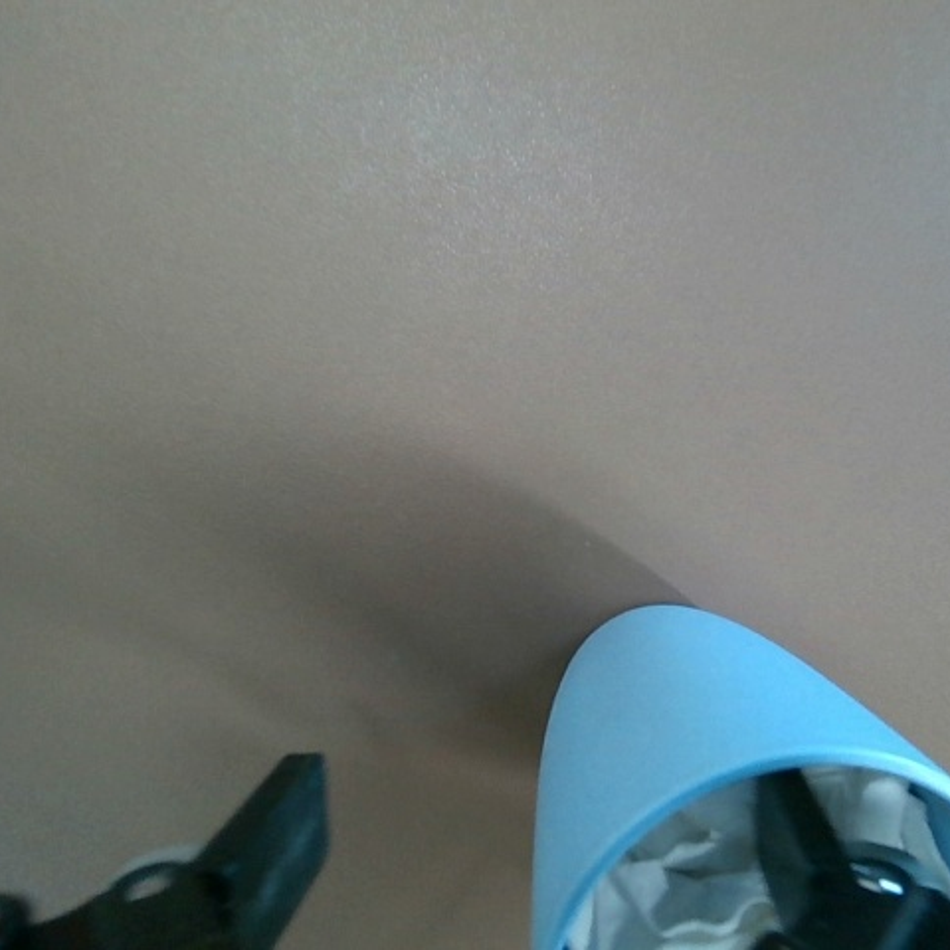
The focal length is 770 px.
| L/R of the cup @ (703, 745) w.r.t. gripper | right |
